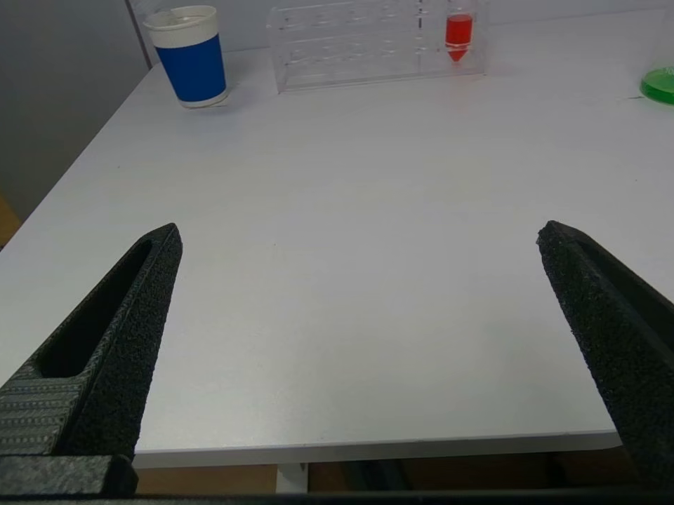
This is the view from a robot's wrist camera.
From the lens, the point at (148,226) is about thirty-five centimetres away.
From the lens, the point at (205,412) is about twenty-three centimetres away.
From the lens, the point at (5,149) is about eighty-eight centimetres away.
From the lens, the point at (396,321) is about twenty-six centimetres away.
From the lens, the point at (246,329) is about twenty-seven centimetres away.
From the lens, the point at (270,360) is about twenty-five centimetres away.
